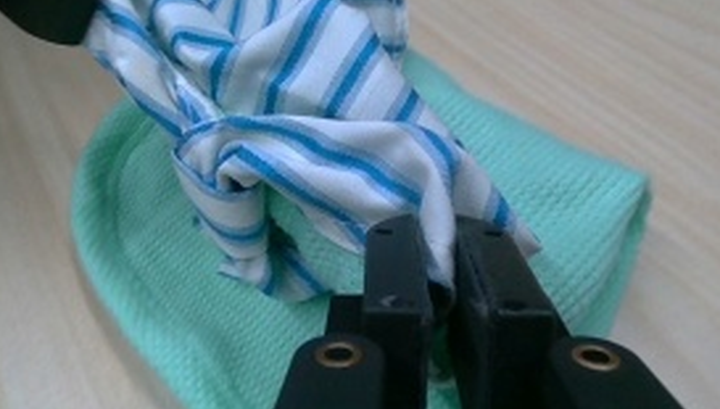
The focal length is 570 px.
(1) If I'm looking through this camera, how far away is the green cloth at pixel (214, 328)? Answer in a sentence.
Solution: The estimated depth of the green cloth at pixel (214, 328) from the camera is 14.1 centimetres.
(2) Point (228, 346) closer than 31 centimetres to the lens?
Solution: yes
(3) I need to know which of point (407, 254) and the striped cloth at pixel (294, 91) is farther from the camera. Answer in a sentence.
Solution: Of point (407, 254) and the striped cloth at pixel (294, 91), the camera is farther from the striped cloth at pixel (294, 91).
